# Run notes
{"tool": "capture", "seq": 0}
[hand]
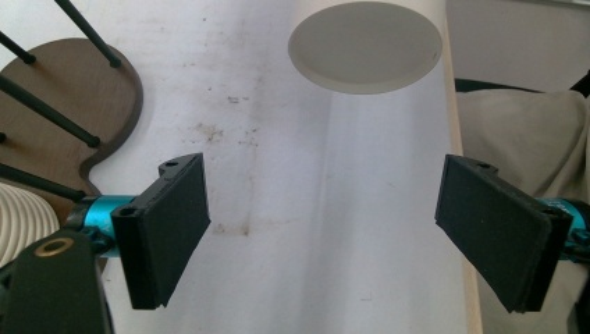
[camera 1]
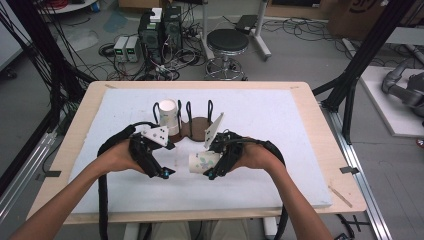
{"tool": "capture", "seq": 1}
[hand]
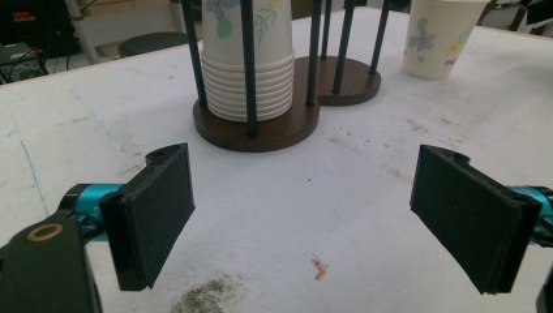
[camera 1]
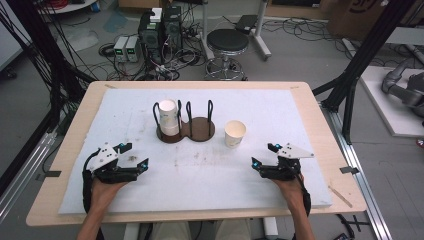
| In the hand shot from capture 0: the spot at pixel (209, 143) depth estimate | 9 inches |
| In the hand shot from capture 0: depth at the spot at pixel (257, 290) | 7 inches |
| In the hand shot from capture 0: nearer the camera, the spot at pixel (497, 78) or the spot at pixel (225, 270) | the spot at pixel (225, 270) |
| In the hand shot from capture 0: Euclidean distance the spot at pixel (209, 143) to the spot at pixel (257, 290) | 4 inches |
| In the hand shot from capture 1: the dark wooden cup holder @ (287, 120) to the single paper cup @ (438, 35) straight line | 8 inches |
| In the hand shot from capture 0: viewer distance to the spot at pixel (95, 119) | 8 inches |
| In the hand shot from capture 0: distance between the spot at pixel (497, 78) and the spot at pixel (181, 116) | 42 inches |
